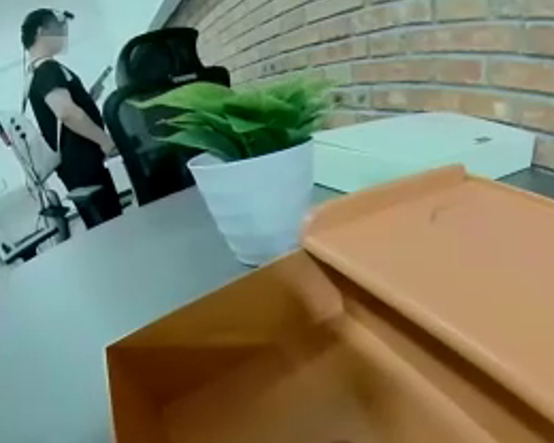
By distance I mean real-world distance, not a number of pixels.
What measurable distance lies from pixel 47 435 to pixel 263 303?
0.589ft

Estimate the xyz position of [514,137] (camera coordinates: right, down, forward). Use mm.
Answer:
(353, -155, 440)

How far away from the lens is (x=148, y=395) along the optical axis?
16.2 centimetres

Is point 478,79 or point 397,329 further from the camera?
point 478,79

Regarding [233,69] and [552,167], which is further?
[233,69]

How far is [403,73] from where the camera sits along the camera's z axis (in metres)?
0.69

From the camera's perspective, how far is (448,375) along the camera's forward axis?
4.93 inches

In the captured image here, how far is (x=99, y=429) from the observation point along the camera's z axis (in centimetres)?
16.7

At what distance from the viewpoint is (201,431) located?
0.487 ft

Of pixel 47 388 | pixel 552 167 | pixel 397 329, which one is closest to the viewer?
pixel 397 329

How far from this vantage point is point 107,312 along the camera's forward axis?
297 millimetres

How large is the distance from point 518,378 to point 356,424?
0.09m

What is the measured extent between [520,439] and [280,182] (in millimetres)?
235

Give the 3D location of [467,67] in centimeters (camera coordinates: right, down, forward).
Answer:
(33.2, -30.7, 55.0)

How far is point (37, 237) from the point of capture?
1.22 meters

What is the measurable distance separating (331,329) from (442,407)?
3.41 inches

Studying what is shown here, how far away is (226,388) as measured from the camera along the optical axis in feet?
0.56

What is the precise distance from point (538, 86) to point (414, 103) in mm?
273

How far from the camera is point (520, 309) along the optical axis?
9.8cm

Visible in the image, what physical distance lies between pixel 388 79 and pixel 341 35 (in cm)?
19.7

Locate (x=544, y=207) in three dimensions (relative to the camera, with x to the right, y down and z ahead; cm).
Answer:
(15.9, -2.0, 16.4)

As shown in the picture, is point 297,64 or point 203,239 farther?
point 297,64

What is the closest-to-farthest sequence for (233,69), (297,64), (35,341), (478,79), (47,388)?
(47,388), (35,341), (478,79), (297,64), (233,69)
